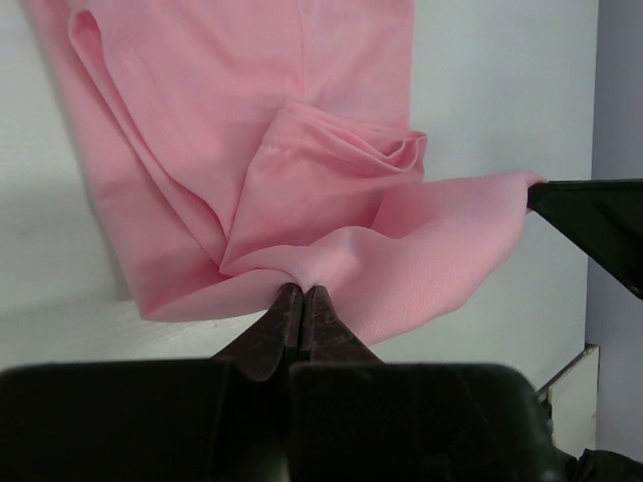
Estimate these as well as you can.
In this image, the depth of the pinched cloth located at column 301, row 276 is roughly 14.7 cm.
In this image, the depth of the point at column 155, row 134 is roughly 19.0 cm.
In this image, the depth of the point at column 539, row 122 is roughly 45.9 cm.
In this image, the depth of the point at column 575, row 387 is roughly 60.5 cm.
In this image, the depth of the point at column 193, row 235 is roughly 20.8 cm.
In this image, the depth of the point at column 330, row 362 is roughly 7.7 cm.
A straight line from the point at column 330, row 362 to the pinched cloth located at column 301, row 276 would be 7.1 cm long.
The estimated distance from the point at column 40, row 158 to the point at column 193, row 235 is 7.4 cm.
